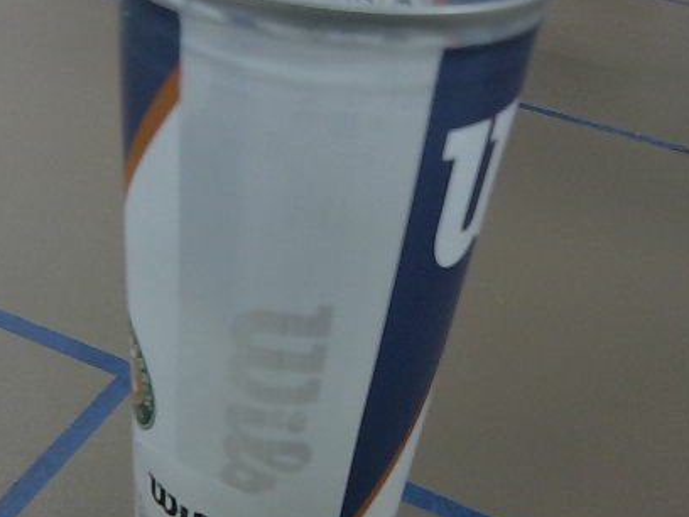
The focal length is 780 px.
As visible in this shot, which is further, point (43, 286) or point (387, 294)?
point (43, 286)

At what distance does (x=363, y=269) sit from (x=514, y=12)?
0.154 ft

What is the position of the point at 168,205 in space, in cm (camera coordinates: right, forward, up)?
(-3.1, 13.6, 0.9)

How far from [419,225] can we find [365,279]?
0.044 feet

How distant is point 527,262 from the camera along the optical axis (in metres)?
0.45

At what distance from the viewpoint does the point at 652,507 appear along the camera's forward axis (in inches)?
12.48

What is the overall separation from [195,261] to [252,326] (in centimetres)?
1.6

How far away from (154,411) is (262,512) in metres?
0.03

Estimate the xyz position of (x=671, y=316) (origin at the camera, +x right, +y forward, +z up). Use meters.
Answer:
(0.171, 0.424, -0.031)

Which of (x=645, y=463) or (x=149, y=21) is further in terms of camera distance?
(x=645, y=463)

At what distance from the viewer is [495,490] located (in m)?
0.31

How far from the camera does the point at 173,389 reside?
16.0 cm

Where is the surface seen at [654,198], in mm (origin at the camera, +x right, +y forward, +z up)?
(202, 529, 39)

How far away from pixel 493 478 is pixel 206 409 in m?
0.19

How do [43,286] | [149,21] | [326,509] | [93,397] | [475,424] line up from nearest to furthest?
[149,21] < [326,509] < [93,397] < [475,424] < [43,286]

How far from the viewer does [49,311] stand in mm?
357

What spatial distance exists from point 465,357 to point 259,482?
0.22m

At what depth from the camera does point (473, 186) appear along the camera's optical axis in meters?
0.14

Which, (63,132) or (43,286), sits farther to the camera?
(63,132)

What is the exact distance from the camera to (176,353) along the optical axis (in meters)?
0.15

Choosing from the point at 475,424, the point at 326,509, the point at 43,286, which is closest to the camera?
the point at 326,509

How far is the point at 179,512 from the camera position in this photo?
0.18 metres

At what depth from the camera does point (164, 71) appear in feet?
0.40
